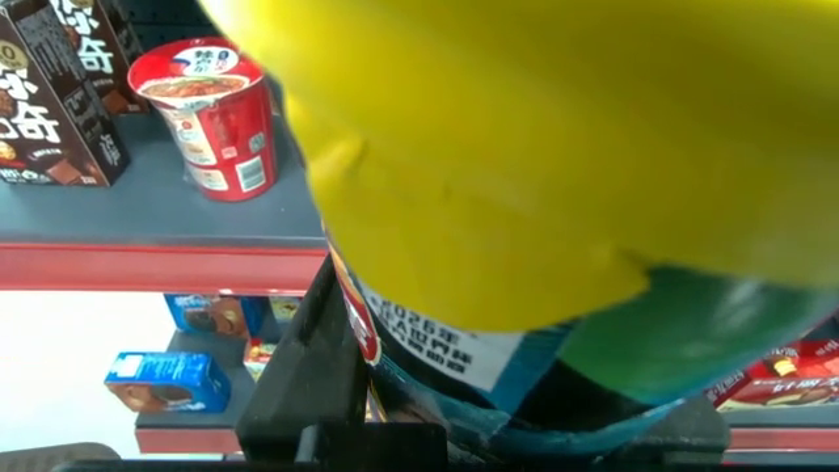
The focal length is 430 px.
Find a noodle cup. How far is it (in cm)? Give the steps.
Pixel: (202, 84)
Endpoints: (176, 141), (265, 82)
Span in the image = √((265 − 176)² + (141 − 82)²) = 107 px
True span ≈ 7.8 cm
Depth = focal length × true span ÷ span in the image = 430 × 7.8 ÷ 107 = 31.3 cm
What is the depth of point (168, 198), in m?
0.36
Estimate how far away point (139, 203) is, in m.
0.35
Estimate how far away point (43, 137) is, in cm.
32.9
